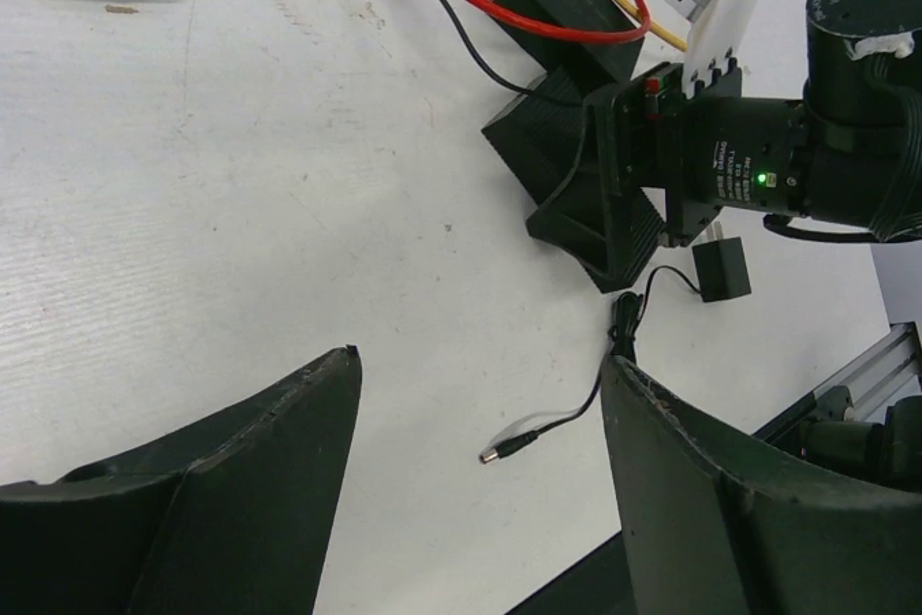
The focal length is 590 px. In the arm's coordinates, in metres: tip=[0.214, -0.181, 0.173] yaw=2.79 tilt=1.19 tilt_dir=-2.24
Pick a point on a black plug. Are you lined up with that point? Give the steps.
Black plug: pixel (720, 258)
Going straight down, the gripper lands at: (278, 385)
Gap right in the picture ≈ 0.325 m
Gap up in the picture ≈ 0.109 m
Picture right, in the arm's axes = (cos(yaw), sin(yaw)) = (cos(2.79), sin(2.79)) = (-0.939, 0.344)
Picture up, in the arm's axes = (-sin(yaw), cos(yaw)) = (-0.344, -0.939)
Move = gap right × picture right + gap up × picture up = 0.325 × (-0.939, 0.344) + 0.109 × (-0.344, -0.939) = (-0.343, 0.009) m
Goal = tip + move = (0.214, -0.181) + (-0.343, 0.009) = (-0.129, -0.172) m
Length of the move = √((-0.343)² + 0.009²) = 0.343 m
Lined up (within 0.02 m)? 0.343 ≥ 0.02, so no
